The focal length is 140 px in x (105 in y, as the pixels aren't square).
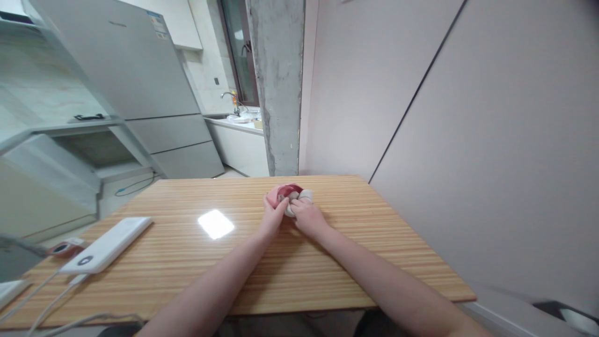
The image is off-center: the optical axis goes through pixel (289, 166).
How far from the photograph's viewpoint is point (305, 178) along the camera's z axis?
0.62 m

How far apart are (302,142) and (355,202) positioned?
442 mm

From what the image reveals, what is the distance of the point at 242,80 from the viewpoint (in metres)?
1.80

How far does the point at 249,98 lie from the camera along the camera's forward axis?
1899 mm

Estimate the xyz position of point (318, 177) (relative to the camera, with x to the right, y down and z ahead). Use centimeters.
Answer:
(12.4, 6.2, 61.9)

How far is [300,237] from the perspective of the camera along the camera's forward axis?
0.36 metres

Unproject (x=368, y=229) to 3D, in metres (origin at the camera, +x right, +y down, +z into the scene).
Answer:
(0.210, 0.221, 0.385)

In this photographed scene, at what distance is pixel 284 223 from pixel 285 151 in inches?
20.94

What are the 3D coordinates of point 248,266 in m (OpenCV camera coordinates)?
(-0.078, 0.245, 0.269)

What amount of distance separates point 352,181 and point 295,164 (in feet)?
1.10

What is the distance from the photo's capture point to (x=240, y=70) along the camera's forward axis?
5.686 feet

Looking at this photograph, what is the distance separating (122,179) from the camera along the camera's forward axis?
187.8cm

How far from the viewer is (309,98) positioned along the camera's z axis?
24.27 inches

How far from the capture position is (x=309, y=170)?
2.644 feet

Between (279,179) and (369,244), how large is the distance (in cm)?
39.4

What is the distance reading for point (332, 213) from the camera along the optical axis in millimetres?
431
